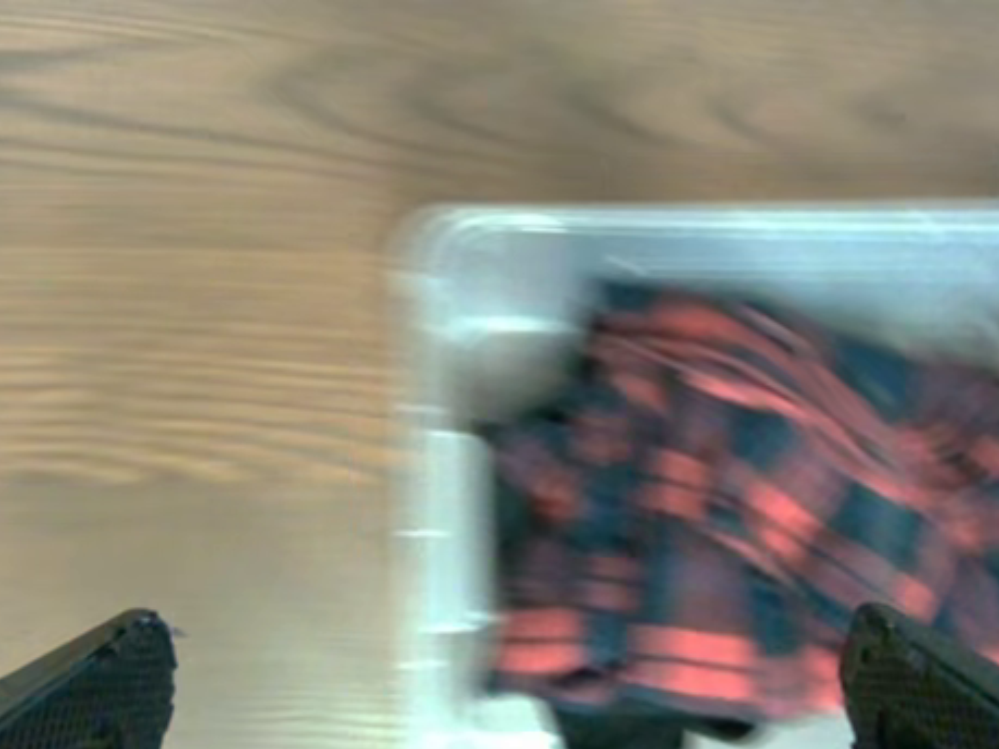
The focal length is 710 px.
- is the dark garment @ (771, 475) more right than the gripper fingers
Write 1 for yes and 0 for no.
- 1
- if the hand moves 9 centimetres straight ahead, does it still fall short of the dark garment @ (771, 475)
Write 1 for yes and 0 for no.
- 1
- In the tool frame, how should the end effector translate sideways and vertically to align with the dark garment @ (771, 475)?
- right by 12.8 centimetres, then down by 10.3 centimetres
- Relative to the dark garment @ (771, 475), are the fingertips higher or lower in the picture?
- lower
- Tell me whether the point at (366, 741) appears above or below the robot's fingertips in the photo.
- below
